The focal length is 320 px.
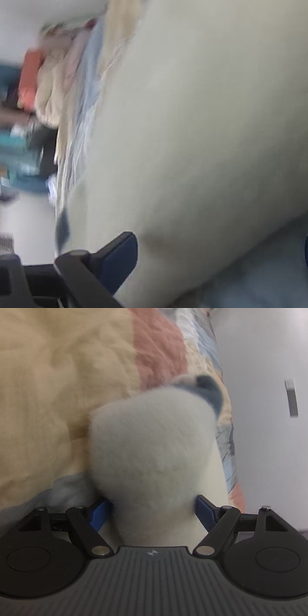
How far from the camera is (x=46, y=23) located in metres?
2.006

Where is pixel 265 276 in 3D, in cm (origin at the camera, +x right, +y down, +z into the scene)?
(5.4, 6.2, 14.6)

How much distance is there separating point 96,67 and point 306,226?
0.719 meters

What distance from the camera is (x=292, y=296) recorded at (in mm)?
128

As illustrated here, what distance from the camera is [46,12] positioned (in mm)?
1921

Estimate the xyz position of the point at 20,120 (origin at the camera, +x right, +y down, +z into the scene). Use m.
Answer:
(-0.774, -0.188, 1.734)

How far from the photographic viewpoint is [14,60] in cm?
231.7

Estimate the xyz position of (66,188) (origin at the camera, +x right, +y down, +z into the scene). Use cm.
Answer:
(-25.6, 9.8, 90.7)

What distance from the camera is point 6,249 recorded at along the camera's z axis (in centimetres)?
185.8

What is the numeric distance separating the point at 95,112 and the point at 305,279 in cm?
62.2

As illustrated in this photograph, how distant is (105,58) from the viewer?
0.686 meters

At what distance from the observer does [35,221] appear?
8.118 ft

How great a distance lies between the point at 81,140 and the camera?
30.46 inches

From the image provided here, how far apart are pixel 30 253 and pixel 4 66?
146.5cm

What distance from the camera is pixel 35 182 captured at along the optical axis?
8.079ft

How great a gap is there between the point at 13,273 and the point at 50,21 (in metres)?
2.237
